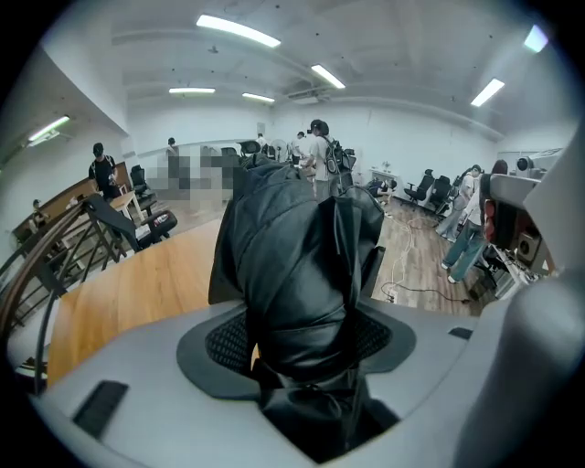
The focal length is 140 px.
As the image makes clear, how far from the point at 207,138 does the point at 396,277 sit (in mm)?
6850

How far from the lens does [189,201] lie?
3119mm

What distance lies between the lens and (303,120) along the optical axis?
16.068ft

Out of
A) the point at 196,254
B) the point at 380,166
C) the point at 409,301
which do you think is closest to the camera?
the point at 196,254

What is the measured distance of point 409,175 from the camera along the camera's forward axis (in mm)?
3527

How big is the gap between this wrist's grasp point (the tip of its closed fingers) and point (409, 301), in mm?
1690

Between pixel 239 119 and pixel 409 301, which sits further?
pixel 239 119

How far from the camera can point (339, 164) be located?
1.696m

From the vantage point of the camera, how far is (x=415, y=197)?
326.7 centimetres

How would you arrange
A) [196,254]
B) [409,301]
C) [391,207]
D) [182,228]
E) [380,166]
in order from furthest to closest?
1. [380,166]
2. [391,207]
3. [182,228]
4. [409,301]
5. [196,254]

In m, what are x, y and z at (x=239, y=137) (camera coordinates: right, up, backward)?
(-2.399, 4.261, -5.275)

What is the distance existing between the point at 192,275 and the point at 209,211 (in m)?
2.721

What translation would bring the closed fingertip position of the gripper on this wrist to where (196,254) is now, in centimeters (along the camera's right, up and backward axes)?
(-40.8, -3.9, -38.7)

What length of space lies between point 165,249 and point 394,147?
5658 millimetres

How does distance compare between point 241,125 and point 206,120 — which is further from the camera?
point 241,125

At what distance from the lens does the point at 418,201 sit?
3631mm

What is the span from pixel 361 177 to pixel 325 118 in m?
2.715

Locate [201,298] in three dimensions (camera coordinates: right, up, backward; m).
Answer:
(-0.275, -0.199, -0.347)

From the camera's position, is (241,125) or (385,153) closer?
(385,153)

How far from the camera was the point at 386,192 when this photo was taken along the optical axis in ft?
11.092

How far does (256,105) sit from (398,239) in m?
7.438

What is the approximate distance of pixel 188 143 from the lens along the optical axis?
3.829 m

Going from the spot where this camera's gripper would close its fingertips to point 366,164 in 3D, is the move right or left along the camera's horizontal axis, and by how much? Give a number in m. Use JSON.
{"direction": "right", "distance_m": 2.599}

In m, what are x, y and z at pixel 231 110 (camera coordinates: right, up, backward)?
(-2.523, 5.009, -4.278)

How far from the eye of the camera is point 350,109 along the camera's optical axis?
12.290ft

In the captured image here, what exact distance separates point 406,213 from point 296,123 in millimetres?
5536

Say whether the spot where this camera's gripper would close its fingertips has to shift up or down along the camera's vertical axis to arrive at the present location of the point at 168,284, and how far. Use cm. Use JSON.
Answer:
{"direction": "down", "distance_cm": 12.7}
